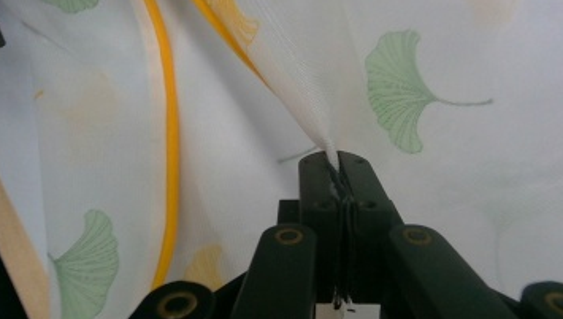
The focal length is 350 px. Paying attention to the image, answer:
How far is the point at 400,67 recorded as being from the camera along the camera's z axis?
167 mm

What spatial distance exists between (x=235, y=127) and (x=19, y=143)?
0.414 feet

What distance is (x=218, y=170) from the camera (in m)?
0.173

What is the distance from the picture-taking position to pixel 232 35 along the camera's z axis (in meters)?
0.186

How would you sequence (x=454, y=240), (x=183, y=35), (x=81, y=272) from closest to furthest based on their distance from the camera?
(x=454, y=240), (x=81, y=272), (x=183, y=35)

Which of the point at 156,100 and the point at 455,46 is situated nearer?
the point at 455,46

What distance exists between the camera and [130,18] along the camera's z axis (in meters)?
0.204

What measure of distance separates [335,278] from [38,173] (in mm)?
184

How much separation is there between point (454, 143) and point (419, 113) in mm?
21

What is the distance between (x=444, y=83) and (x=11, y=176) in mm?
235

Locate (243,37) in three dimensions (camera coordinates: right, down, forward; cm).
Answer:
(-2.0, -6.4, 18.3)

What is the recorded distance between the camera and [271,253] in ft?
0.222

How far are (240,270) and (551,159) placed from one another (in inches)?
5.86

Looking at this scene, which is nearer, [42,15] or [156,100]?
[156,100]

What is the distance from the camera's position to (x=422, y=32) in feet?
0.554

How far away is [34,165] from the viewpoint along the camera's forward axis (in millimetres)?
196

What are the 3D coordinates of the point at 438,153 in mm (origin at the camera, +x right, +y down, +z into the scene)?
(72, -3, 155)

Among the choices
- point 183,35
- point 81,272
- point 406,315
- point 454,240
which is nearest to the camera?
point 406,315

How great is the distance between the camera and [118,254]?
171mm

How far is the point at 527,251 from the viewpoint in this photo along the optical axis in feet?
0.458

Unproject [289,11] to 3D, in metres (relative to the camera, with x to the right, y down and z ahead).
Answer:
(0.004, -0.078, 0.183)

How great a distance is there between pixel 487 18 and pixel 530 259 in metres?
0.116
